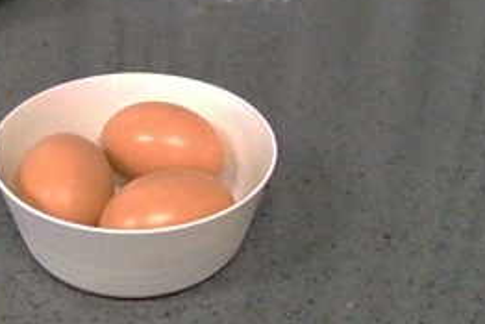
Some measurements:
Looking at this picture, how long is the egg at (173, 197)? 1.9 inches
